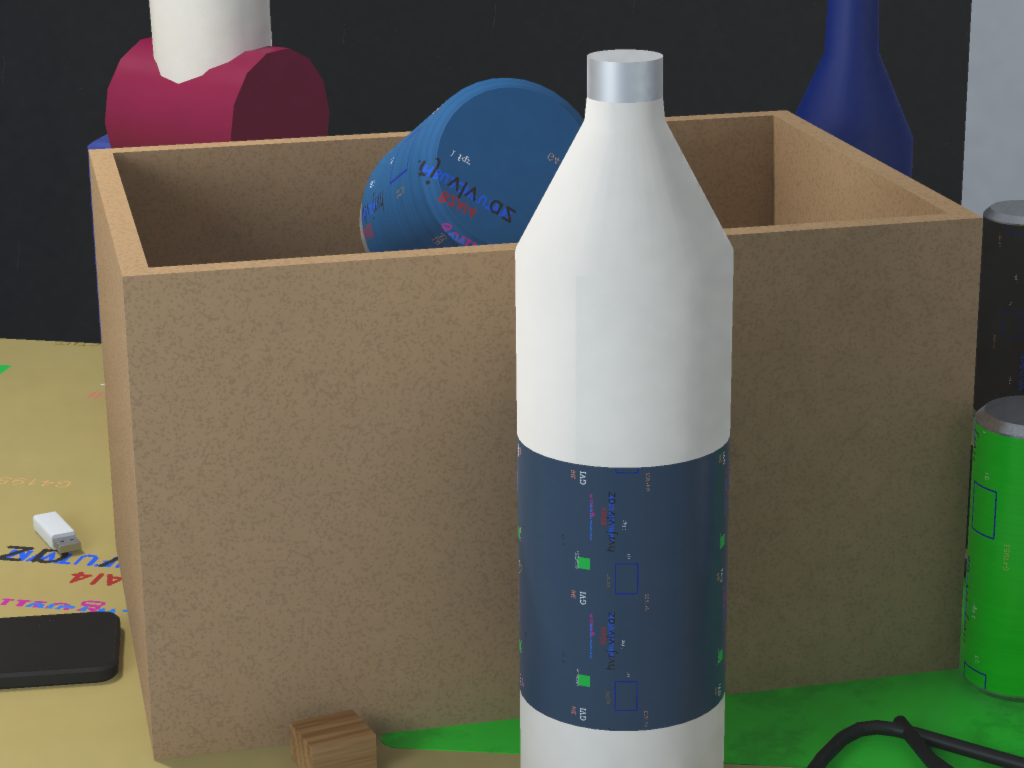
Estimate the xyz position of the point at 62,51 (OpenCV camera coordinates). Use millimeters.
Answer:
(-696, -515, 3535)

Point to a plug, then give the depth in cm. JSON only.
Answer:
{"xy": [56, 532], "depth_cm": 124.1}

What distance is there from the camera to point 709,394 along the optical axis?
0.908 metres

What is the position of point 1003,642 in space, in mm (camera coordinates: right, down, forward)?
(224, 118, 1039)

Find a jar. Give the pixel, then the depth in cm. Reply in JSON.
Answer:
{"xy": [469, 169], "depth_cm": 103.5}

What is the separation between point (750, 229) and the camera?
100.2 centimetres

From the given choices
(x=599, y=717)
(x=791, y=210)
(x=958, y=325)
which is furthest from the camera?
(x=791, y=210)

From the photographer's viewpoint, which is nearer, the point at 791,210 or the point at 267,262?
the point at 267,262

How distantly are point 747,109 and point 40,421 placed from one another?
2992mm

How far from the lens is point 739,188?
1.254m

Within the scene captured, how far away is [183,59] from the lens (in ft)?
4.578

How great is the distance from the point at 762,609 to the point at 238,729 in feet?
0.804

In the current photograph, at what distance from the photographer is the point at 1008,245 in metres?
1.387

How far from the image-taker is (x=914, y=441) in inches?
41.07

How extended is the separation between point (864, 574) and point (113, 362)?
0.368 metres

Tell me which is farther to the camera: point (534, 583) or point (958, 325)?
point (958, 325)

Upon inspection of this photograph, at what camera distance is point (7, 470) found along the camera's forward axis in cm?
136.5

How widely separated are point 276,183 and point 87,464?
0.270m

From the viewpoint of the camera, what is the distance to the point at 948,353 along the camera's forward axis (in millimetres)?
1034
